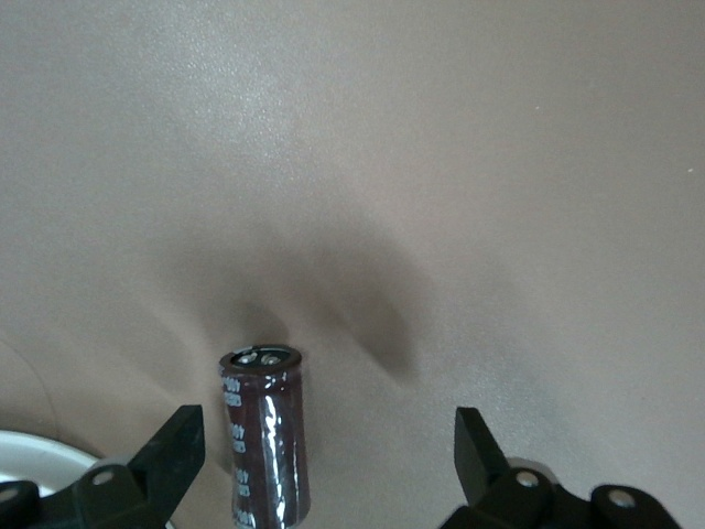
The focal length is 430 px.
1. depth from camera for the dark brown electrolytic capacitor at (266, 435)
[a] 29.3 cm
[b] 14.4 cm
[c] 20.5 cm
[b]
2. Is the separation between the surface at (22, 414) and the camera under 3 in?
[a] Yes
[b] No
[b]
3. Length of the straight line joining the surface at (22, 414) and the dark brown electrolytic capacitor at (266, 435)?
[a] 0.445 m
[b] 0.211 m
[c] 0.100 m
[c]
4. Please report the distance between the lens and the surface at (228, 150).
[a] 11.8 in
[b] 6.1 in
[b]
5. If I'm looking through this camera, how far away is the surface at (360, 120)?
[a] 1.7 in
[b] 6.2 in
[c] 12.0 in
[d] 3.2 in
[b]
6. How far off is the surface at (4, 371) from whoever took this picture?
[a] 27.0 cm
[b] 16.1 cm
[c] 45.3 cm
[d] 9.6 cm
[b]
